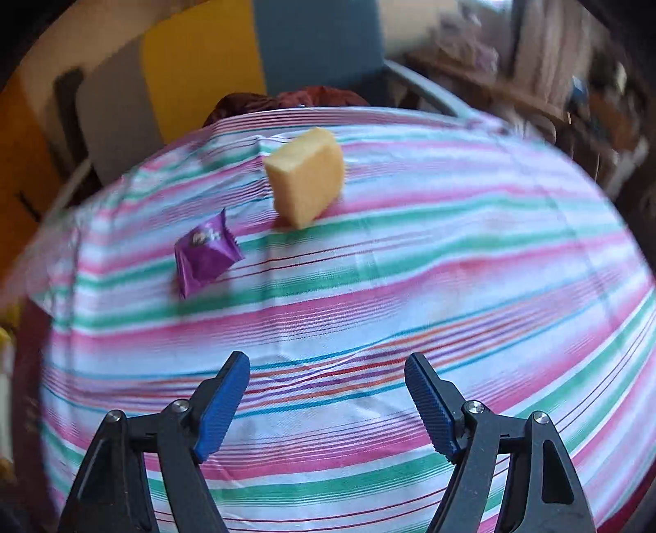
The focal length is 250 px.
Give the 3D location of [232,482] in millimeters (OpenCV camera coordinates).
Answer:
(-55, 114, 106)

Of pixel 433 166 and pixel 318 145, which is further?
pixel 433 166

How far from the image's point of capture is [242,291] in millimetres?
173

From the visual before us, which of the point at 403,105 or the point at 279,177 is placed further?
the point at 403,105

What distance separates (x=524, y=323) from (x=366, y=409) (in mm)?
131

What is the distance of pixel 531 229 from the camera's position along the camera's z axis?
0.183 meters

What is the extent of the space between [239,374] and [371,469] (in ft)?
0.287

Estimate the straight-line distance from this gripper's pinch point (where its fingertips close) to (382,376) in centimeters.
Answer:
3.5

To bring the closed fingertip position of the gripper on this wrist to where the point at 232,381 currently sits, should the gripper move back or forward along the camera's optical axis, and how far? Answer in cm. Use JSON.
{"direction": "back", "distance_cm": 3.4}

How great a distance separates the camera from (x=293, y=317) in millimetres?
160

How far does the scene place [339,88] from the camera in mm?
590

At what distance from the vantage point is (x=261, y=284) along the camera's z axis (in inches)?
6.86

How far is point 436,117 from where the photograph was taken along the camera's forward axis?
0.307 metres

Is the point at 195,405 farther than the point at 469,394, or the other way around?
the point at 469,394

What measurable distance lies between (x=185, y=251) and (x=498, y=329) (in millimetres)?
225

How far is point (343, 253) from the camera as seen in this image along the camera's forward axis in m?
0.181

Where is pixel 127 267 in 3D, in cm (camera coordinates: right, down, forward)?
(-19.8, -2.0, 19.4)

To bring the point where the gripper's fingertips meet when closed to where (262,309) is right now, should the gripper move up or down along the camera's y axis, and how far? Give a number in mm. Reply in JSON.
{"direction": "up", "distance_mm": 21}

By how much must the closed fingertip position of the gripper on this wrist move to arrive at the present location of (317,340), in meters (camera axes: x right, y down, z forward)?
(-0.006, -0.004, 0.021)

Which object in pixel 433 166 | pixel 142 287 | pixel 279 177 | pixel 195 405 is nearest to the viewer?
pixel 195 405

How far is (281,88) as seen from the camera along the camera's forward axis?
570 mm

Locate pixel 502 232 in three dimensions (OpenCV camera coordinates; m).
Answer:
(0.157, -0.048, 0.182)

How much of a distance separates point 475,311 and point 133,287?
0.923ft

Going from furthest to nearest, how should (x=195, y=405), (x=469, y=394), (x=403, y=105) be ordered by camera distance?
(x=403, y=105), (x=469, y=394), (x=195, y=405)

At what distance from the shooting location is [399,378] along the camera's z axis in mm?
135

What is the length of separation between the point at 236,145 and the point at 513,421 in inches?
13.47

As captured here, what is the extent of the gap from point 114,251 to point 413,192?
1.048 feet
